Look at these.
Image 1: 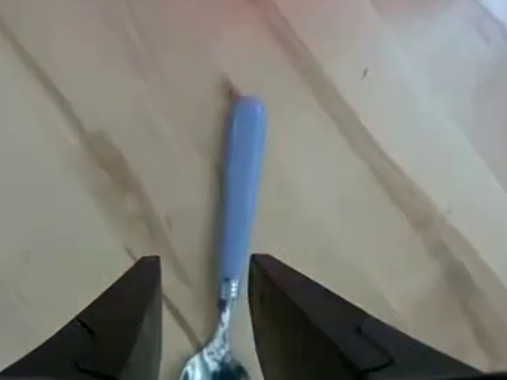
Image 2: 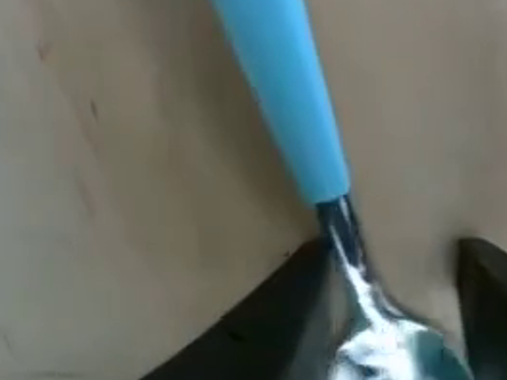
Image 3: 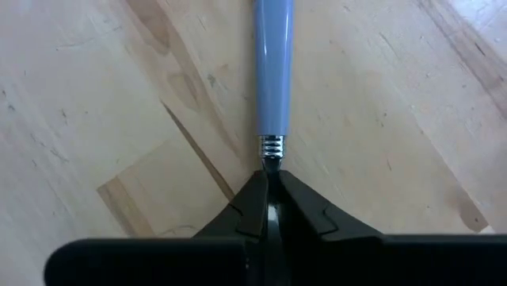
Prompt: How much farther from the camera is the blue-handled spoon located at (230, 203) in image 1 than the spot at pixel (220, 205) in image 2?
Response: 12.3 cm

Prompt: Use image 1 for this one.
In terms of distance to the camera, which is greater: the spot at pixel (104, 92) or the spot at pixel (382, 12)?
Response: the spot at pixel (382, 12)

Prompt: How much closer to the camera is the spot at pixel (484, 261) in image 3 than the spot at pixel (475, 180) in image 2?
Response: 6.9 cm

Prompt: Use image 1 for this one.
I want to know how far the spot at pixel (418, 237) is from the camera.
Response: 26.3 cm

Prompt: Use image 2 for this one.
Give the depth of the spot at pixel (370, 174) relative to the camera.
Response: 10.7 cm

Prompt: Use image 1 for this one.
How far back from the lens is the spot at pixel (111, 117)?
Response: 23.2 cm

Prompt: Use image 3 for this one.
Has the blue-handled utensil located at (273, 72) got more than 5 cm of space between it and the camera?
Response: yep

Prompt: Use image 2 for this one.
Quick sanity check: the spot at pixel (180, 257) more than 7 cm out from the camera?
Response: yep

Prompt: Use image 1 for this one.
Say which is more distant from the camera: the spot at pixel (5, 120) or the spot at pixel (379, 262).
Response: the spot at pixel (379, 262)

